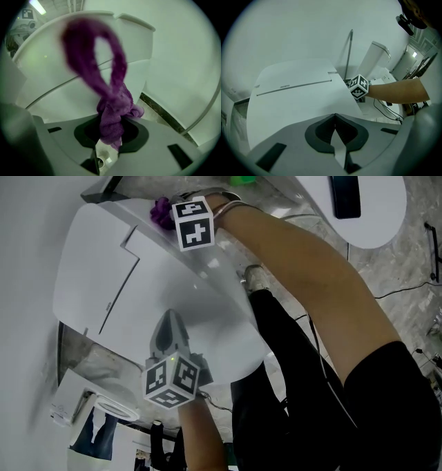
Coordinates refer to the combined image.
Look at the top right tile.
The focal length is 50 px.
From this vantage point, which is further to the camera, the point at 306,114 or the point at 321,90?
the point at 321,90

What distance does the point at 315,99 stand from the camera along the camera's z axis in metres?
0.147

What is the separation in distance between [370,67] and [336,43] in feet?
1.255

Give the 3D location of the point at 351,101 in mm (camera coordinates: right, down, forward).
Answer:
(62, 47, 169)

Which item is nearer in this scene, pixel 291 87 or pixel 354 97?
pixel 291 87

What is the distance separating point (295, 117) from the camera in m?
0.105

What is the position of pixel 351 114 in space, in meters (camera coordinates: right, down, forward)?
(0.056, 0.079, 0.145)

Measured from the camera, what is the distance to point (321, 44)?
0.375m

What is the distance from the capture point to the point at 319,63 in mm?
259

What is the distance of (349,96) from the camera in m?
0.182

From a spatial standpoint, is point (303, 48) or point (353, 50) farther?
point (353, 50)

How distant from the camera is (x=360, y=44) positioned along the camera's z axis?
1.542 ft

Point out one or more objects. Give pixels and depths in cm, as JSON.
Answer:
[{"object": "thin chrome pipe", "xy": [349, 51], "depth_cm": 46.6}]

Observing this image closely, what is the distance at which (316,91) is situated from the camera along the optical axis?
164 millimetres

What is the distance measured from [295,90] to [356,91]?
0.226 meters

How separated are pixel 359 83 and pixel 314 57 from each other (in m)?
0.477

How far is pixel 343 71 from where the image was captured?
0.749m

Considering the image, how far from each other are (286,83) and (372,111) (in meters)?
0.652
